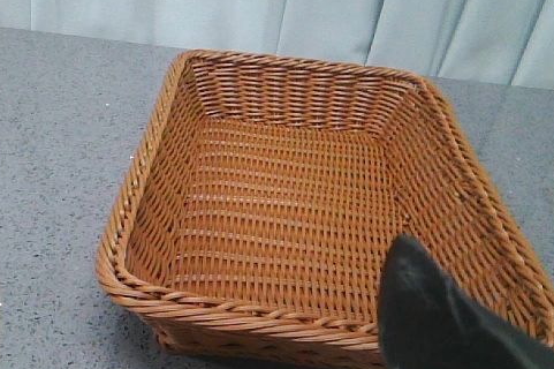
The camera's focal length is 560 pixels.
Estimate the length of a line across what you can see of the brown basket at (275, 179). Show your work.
True span ≈ 24.0 cm
Opposite edges: (120, 192), (521, 236)
Apparent span = √((521 - 120)² + (236 - 192)²) = 403 px
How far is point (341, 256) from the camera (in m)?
0.394
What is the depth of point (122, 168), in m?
0.479
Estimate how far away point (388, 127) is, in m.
0.528
